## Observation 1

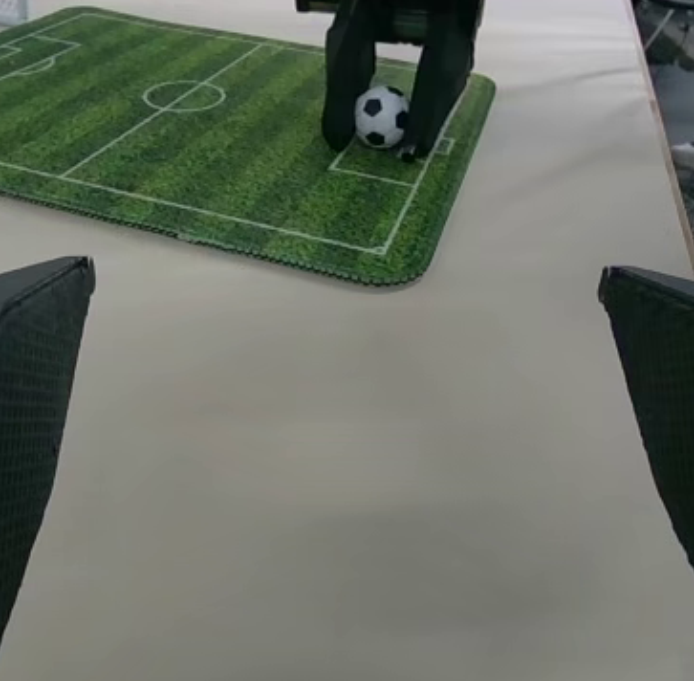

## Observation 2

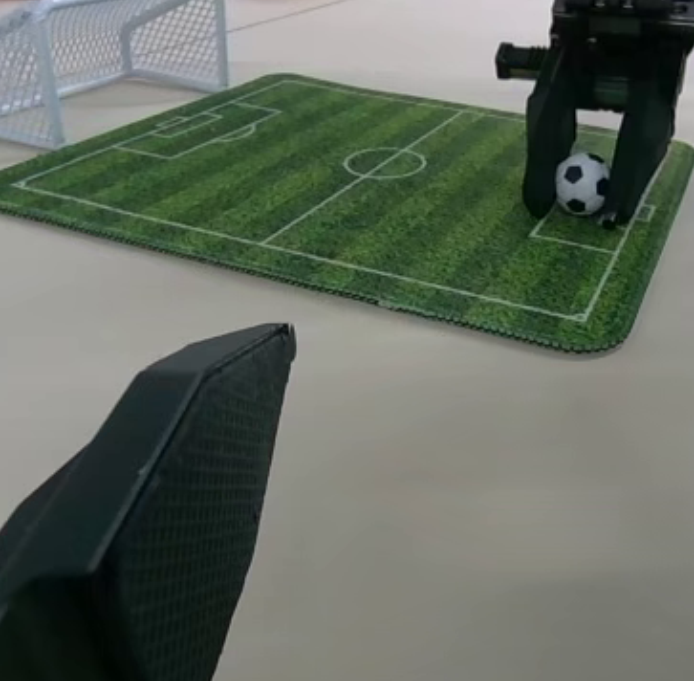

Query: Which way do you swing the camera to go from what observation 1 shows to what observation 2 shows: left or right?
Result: Left
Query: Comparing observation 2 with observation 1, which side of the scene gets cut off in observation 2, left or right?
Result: Right
